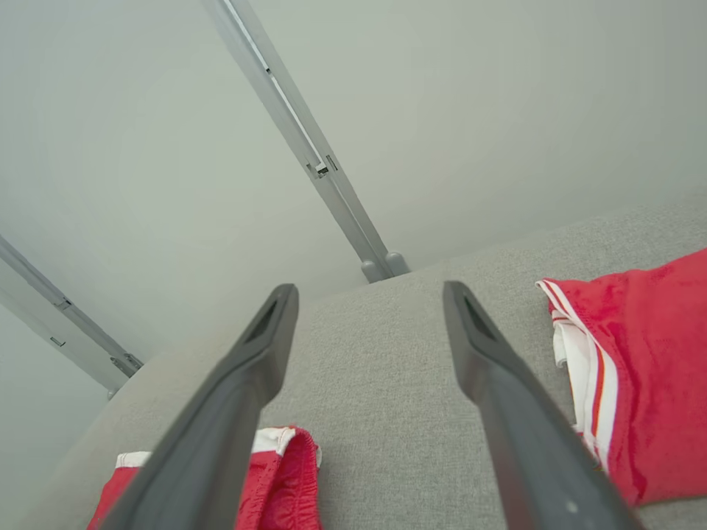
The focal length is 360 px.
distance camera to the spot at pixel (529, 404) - 3 in
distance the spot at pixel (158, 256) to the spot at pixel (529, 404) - 45 in
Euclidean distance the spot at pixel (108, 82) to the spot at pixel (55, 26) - 6 in
